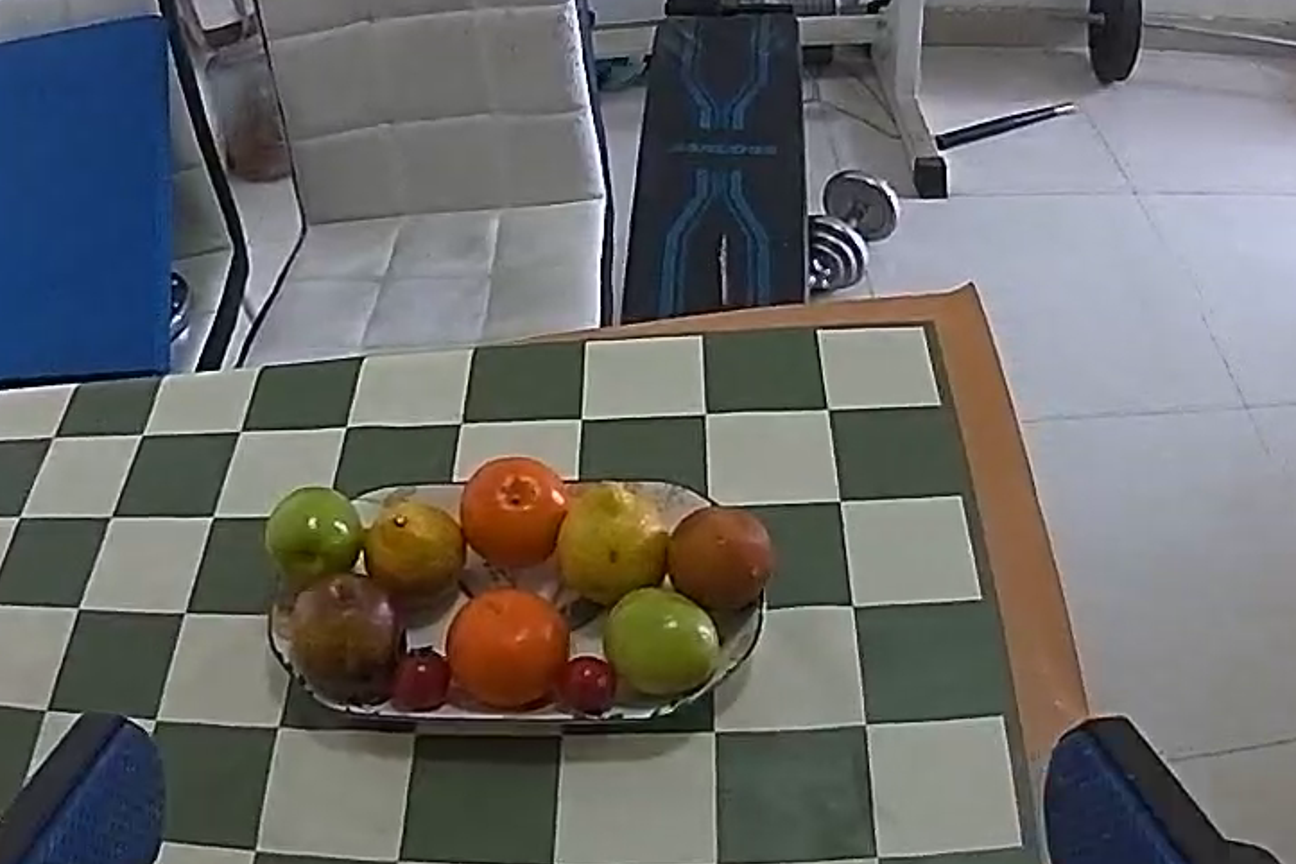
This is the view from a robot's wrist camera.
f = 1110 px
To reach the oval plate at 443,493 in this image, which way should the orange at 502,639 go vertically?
up
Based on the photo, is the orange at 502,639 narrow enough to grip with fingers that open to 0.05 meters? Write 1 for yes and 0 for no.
0
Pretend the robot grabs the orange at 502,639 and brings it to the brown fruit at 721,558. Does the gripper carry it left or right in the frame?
right
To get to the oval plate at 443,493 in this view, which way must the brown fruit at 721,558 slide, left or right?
left
